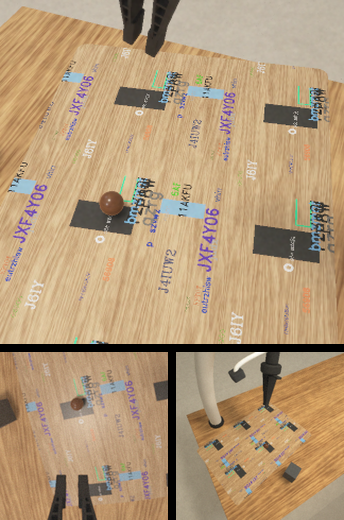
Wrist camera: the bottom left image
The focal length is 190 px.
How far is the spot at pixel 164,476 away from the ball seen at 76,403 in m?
around 0.250m
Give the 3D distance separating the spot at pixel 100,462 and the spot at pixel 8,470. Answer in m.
around 0.256m
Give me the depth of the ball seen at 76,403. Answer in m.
around 0.371m
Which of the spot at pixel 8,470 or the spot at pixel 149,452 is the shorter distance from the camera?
the spot at pixel 149,452
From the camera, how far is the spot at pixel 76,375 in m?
around 0.380m
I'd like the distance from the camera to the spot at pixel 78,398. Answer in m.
around 0.376m
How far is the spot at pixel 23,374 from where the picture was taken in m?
around 0.404m
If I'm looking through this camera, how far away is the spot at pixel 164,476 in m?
around 0.404m
